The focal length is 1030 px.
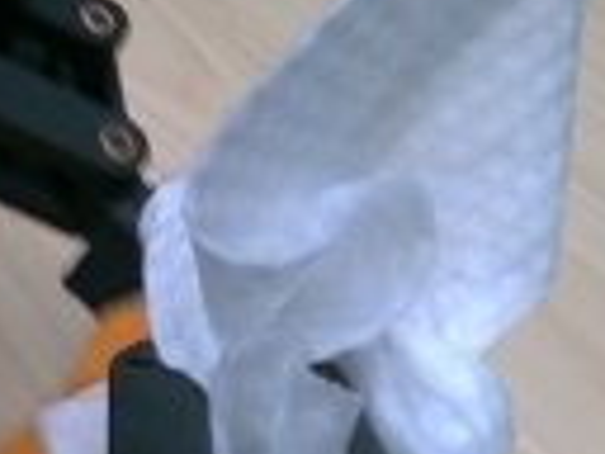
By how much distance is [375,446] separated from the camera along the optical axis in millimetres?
87

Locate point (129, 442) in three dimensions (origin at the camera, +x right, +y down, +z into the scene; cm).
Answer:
(-1.4, 1.7, 8.1)

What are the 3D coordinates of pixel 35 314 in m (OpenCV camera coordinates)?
(-0.070, 0.023, 0.262)

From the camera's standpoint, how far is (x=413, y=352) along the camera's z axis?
0.101 m

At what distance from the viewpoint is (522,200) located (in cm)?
10.3

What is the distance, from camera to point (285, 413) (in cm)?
8.6

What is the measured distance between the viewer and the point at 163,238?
0.107 metres

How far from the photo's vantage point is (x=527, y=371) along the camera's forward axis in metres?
0.275

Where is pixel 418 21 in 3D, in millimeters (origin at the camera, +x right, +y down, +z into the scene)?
(10, -18, 98)

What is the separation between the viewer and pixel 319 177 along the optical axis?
98mm

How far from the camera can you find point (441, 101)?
0.329ft

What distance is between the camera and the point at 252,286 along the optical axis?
3.66 inches
